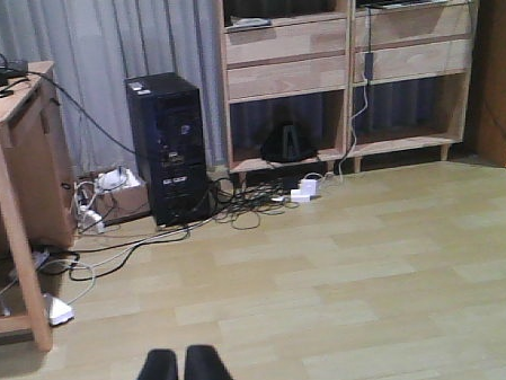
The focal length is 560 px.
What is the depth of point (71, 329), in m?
1.847
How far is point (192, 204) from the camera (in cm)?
251.0
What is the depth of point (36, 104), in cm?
203.9
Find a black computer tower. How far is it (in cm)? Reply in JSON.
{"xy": [165, 106], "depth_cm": 229.8}
